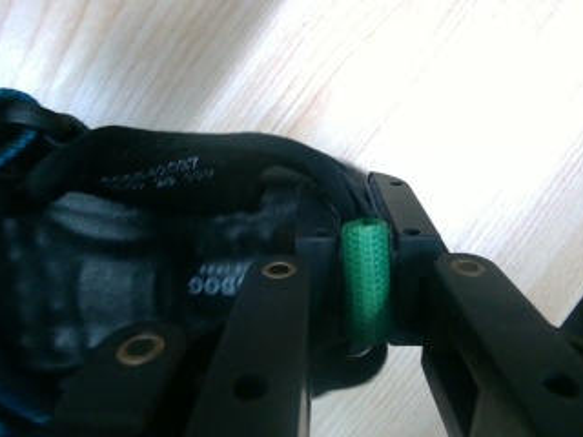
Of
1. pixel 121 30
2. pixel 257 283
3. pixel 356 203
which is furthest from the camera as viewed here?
pixel 121 30

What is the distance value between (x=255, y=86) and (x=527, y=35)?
0.105 m

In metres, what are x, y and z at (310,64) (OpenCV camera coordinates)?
(0.007, -0.055, 0.141)

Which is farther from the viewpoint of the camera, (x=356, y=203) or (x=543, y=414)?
(x=356, y=203)

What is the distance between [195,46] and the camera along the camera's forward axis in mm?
139

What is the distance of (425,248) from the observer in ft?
0.275

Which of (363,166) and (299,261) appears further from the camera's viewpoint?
(363,166)

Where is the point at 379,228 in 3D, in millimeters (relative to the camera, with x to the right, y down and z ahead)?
(20, 2, 86)

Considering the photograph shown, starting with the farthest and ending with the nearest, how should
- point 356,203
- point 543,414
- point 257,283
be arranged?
point 356,203 > point 257,283 > point 543,414

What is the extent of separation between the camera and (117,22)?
13.8 centimetres

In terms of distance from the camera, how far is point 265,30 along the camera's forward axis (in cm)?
13.9

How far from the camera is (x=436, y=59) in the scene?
5.60 inches

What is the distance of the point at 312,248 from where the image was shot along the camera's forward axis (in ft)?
0.287

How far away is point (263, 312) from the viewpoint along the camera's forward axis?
6.8 cm

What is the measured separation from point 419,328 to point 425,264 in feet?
0.049

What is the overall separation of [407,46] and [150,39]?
0.091 m

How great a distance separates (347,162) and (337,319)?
71mm

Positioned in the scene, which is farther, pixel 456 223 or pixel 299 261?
pixel 456 223

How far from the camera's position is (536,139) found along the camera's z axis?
14.6 cm

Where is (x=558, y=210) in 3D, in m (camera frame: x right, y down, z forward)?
(0.107, -0.003, 0.150)

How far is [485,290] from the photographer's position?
69 mm

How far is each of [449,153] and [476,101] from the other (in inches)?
0.89
